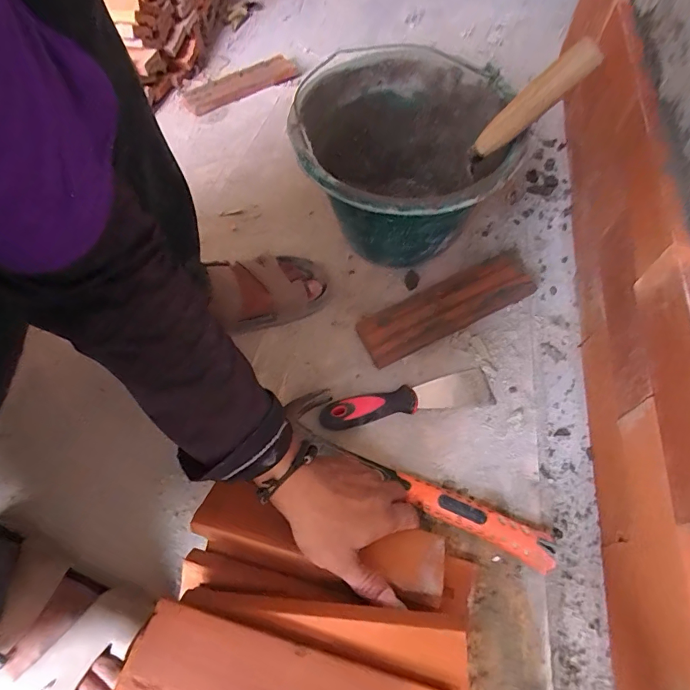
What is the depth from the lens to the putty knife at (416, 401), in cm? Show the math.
Edge pixels: (318, 415), (489, 385)
Real span across the line of sight ≈ 20.0 cm
Span in pixels = √((489 − 318)² + (415 − 385)²) = 174 px
Focal length ≈ 440 px
Distance from the camera = focal length × real span ÷ span in pixels = 440 × 20.0 ÷ 174 = 50.6 cm
